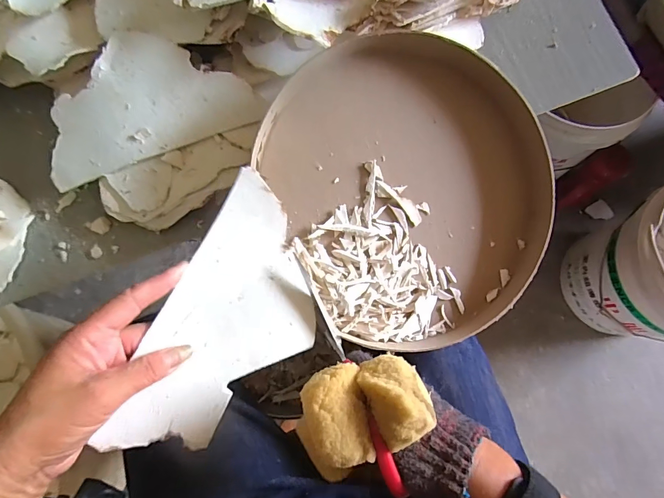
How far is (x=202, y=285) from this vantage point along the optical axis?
30.9 cm

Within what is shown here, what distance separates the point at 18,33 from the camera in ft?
1.329

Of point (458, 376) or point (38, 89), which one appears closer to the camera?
point (458, 376)

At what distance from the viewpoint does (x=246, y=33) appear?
0.415 metres

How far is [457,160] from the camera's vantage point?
40.8 cm

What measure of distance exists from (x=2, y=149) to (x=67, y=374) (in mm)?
342

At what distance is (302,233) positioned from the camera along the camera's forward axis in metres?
0.394

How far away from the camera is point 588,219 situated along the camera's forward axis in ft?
2.933

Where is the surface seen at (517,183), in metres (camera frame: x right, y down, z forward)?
(0.204, -0.071, 0.402)

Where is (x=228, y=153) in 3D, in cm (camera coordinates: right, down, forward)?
(-10.3, -9.7, 40.6)

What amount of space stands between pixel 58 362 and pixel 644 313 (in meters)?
0.803

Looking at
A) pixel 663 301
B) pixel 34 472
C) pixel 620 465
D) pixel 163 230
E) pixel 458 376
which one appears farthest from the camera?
pixel 620 465

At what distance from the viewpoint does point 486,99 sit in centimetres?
38.6

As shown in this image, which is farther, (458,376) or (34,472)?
(458,376)

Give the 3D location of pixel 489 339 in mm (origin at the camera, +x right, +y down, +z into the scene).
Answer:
(369, 210, 860)

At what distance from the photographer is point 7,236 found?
0.426 meters

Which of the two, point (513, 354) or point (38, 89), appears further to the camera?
point (513, 354)

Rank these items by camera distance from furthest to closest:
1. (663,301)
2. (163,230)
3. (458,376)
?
(663,301)
(163,230)
(458,376)

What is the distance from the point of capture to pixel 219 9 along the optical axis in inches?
14.74

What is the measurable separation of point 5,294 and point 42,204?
97 millimetres

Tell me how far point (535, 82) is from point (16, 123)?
23.40 inches

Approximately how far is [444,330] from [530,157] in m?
0.206

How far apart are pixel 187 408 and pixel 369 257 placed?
0.207 meters
